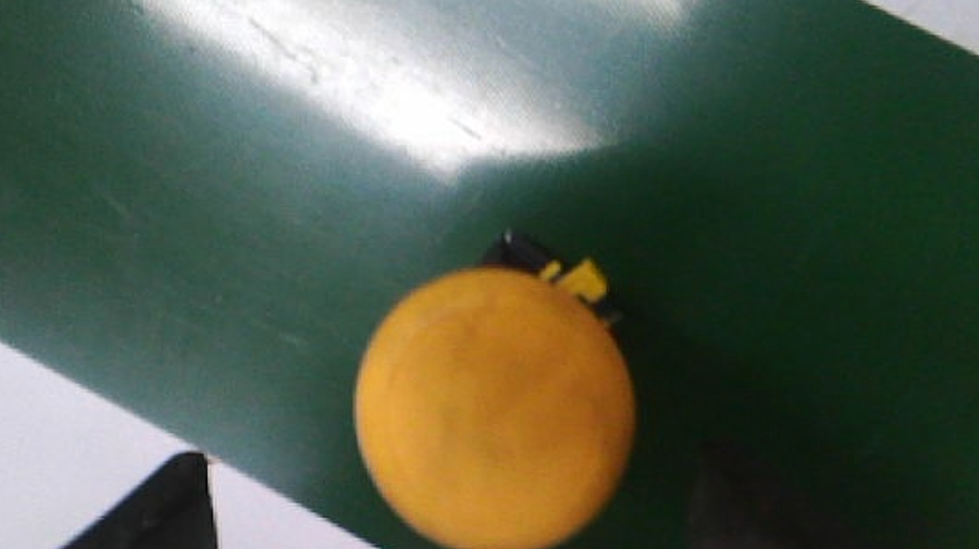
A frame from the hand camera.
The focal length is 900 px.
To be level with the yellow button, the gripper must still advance one centimetre.
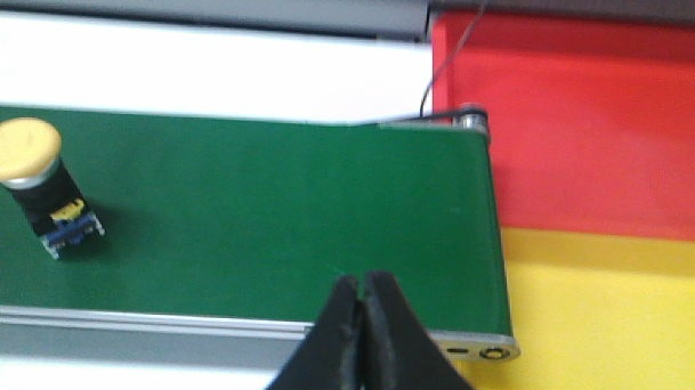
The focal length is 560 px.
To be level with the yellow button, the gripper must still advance sixteen centimetres.
